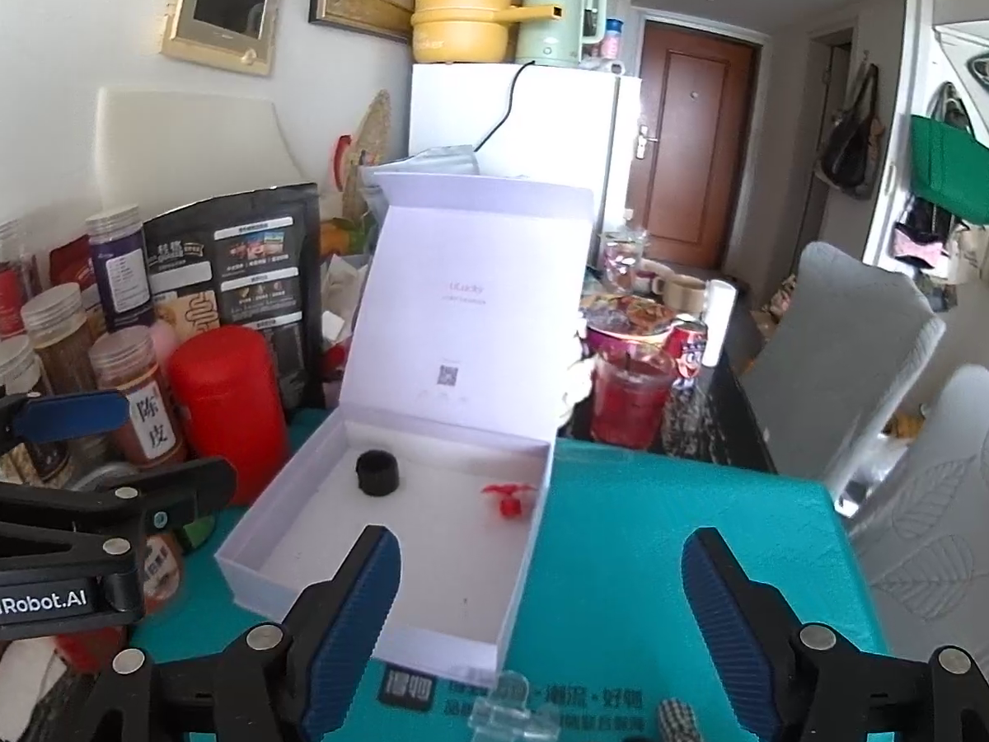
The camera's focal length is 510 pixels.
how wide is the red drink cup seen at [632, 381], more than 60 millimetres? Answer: yes
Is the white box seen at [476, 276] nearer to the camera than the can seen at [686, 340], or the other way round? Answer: white box
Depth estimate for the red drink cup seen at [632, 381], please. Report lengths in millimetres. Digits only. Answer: 506
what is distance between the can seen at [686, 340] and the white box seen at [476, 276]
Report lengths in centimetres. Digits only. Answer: 31.9
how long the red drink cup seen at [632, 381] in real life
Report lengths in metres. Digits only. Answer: 0.111
